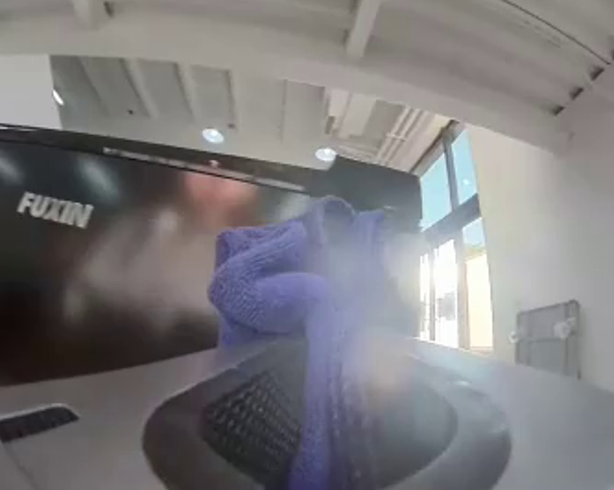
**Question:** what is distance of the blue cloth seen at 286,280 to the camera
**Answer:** 4.2 inches

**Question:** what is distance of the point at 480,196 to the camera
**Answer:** 115.9 inches

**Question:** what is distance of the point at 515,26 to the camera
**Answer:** 45.7 inches

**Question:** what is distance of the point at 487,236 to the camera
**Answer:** 109.6 inches

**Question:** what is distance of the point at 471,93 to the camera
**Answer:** 64.1 inches

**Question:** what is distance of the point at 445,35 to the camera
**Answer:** 54.1 inches

